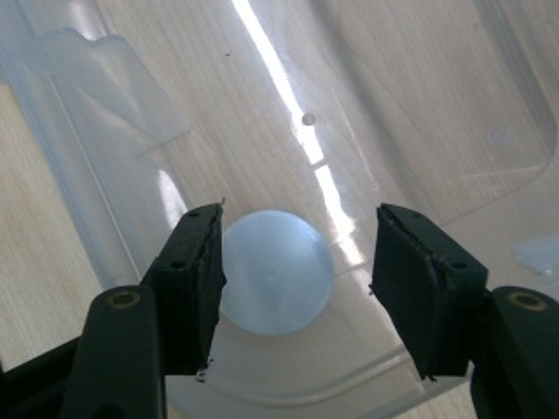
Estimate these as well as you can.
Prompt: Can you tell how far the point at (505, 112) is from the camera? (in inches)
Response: 7.2 in

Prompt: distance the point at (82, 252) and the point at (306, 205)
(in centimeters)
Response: 10.6 cm

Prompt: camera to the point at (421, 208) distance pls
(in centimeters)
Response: 18.0 cm

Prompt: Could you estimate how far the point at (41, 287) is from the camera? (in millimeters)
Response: 170 mm

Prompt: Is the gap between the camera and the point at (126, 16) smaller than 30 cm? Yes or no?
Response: Yes

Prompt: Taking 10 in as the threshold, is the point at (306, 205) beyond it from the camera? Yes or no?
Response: No

